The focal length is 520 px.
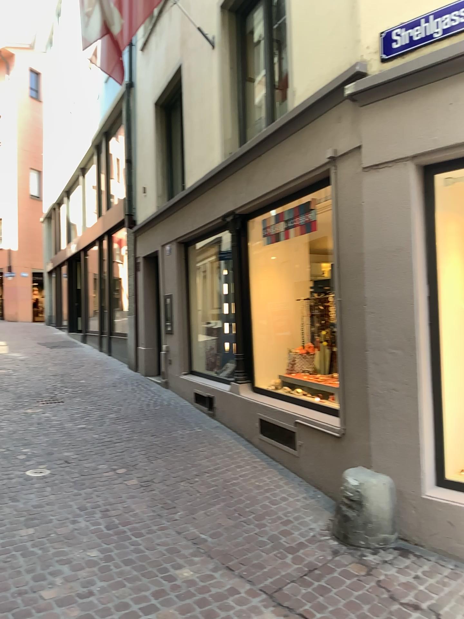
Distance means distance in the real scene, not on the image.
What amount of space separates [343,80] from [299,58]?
91 cm

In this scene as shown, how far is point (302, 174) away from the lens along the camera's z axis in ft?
14.9

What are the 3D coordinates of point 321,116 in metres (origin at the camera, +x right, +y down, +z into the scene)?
(0.73, -1.58, 4.25)

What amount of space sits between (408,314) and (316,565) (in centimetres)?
175

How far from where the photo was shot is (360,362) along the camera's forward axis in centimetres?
384

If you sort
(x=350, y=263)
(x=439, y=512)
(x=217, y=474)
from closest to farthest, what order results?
(x=439, y=512), (x=350, y=263), (x=217, y=474)

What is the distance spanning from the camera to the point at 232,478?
4676 millimetres

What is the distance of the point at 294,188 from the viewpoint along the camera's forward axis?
4.88 m

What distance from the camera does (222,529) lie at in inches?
147

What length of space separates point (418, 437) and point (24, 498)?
310cm

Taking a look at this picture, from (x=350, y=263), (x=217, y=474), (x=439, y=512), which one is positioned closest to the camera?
(x=439, y=512)

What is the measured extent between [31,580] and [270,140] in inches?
159

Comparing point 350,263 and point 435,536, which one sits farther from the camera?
point 350,263

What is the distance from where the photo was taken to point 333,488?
412cm

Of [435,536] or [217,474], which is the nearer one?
[435,536]

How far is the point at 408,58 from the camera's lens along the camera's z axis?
342 cm

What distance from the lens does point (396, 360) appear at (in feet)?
11.8

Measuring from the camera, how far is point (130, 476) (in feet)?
15.6

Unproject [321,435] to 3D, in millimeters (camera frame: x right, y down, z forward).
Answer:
(750, 1081, 4371)

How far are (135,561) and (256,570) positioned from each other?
0.77m

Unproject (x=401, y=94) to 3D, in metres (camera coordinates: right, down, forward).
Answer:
(1.15, -1.46, 3.52)

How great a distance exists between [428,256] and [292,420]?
2.09 m
